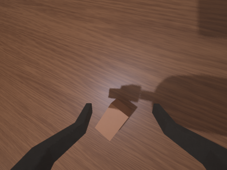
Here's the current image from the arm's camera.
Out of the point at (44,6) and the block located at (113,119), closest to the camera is the block located at (113,119).
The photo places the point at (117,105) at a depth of 12.3 centimeters.
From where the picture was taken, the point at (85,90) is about 15.8 centimeters away.
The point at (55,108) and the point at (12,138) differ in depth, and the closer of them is the point at (55,108).
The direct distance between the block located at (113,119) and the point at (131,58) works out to 8.3 centimeters.
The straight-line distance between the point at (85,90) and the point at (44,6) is 16.1 centimeters.
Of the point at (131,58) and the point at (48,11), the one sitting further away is the point at (48,11).
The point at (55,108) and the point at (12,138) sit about 21.8 centimeters from each other.
